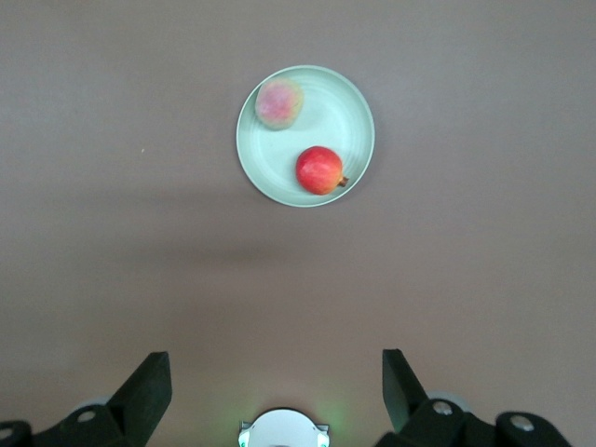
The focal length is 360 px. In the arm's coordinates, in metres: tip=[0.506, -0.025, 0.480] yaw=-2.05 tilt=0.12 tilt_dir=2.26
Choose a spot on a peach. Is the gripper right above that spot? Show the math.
Peach: at (277, 103)
Spot straight below the gripper: (303, 199)
Gap right in the image ≈ -0.035 m
Gap up in the image ≈ 0.151 m
Image right, in the arm's axes = (cos(yaw), sin(yaw)) = (cos(-2.05), sin(-2.05)) = (-0.461, -0.887)
Image up, in the arm's axes = (-sin(yaw), cos(yaw)) = (0.887, -0.461)
Move = gap right × image right + gap up × image up = -0.035 × (-0.461, -0.887) + 0.151 × (0.887, -0.461) = (0.150, -0.039) m
Goal = tip + move = (0.506, -0.025) + (0.150, -0.039) = (0.656, -0.064) m
Length of the move = √(0.150² + (-0.039)²) = 0.155 m
Lined up (within 0.02 m)? 0.155 ≥ 0.02, so no
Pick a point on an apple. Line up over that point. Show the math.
Apple: at (318, 169)
Spot straight below the gripper: (303, 199)
Gap right in the image ≈ 0.024 m
Gap up in the image ≈ 0.053 m
Image right, in the arm's axes = (cos(yaw), sin(yaw)) = (cos(-2.05), sin(-2.05)) = (-0.461, -0.887)
Image up, in the arm's axes = (-sin(yaw), cos(yaw)) = (0.887, -0.461)
Move = gap right × image right + gap up × image up = 0.024 × (-0.461, -0.887) + 0.053 × (0.887, -0.461) = (0.036, -0.046) m
Goal = tip + move = (0.506, -0.025) + (0.036, -0.046) = (0.542, -0.071) m
Length of the move = √(0.036² + (-0.046)²) = 0.058 m
Lined up before the move (within 0.02 m)? 0.058 ≥ 0.02, so no
